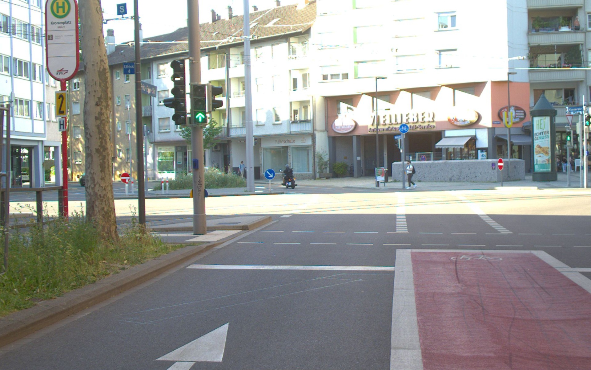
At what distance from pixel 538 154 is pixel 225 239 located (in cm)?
6284

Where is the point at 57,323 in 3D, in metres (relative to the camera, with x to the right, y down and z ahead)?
(-2.23, 1.34, 9.96)

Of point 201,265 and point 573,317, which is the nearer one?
point 573,317

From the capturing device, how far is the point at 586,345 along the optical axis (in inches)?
355

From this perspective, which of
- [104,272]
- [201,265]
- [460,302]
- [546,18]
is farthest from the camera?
[546,18]

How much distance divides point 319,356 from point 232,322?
1.88m

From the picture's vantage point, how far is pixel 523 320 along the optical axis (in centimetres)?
1024

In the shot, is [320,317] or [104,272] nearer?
[320,317]

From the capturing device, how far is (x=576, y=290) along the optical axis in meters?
12.6

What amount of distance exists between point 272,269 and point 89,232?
2.72 meters

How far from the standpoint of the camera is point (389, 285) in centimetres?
1313

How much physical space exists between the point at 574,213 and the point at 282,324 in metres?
21.7

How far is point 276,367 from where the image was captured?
8.00 metres

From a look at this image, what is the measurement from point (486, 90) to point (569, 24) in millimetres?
8246

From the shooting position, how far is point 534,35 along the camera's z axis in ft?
258

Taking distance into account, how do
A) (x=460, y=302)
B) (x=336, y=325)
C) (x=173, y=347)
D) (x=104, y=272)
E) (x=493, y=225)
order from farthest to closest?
1. (x=493, y=225)
2. (x=104, y=272)
3. (x=460, y=302)
4. (x=336, y=325)
5. (x=173, y=347)

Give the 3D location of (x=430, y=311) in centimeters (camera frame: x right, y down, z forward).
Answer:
(141, 133, 1084)

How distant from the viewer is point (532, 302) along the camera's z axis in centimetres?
1155

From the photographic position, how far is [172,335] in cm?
931

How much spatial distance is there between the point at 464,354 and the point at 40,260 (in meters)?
5.42

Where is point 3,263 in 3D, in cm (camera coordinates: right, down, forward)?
(-304, 85, 1107)

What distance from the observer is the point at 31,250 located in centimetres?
1291

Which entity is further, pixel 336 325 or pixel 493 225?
pixel 493 225
